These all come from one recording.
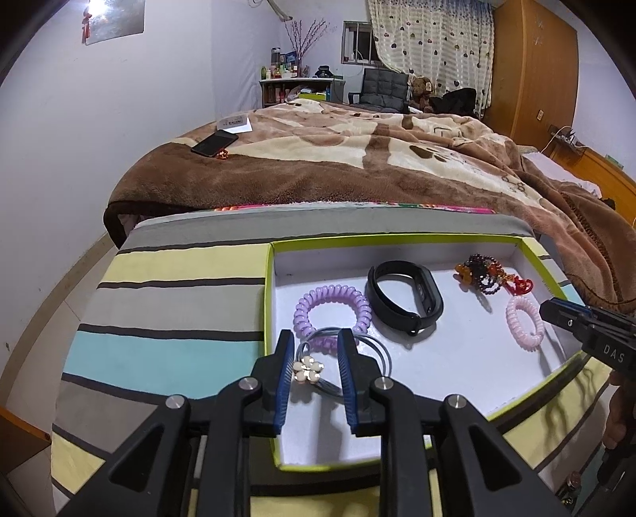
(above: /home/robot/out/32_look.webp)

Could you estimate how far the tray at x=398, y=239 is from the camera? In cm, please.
19.4 cm
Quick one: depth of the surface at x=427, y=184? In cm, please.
50.0 cm
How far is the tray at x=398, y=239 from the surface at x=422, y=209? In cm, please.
12.2 cm
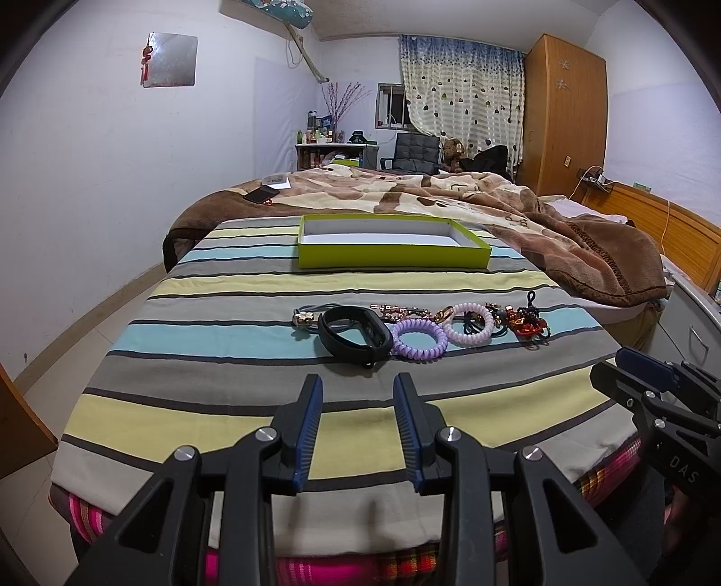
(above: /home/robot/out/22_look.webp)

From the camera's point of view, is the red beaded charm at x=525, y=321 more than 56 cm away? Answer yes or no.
no
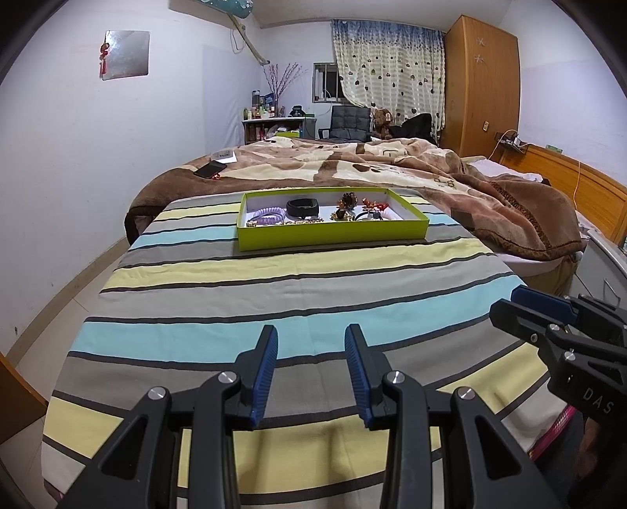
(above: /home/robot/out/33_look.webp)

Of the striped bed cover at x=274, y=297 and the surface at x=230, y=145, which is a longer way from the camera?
the surface at x=230, y=145
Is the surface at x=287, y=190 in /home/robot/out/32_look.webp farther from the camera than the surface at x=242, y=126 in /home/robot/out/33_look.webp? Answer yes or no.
no
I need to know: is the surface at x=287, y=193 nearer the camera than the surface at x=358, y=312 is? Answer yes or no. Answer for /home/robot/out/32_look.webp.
no
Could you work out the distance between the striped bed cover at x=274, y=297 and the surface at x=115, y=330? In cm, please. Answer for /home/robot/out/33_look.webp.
17.6 cm
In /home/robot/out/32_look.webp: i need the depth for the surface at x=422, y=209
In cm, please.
28.0 cm
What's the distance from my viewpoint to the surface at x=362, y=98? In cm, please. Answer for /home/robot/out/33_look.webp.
211.8 cm
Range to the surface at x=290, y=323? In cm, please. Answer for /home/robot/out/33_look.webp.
20.8 cm
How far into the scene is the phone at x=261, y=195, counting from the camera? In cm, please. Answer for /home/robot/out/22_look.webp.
93.3 cm
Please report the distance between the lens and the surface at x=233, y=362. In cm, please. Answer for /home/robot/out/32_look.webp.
14.5 cm
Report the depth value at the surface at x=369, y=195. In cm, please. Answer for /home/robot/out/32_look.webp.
41.8 cm
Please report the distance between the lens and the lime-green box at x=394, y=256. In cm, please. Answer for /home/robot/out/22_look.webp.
35.6 cm
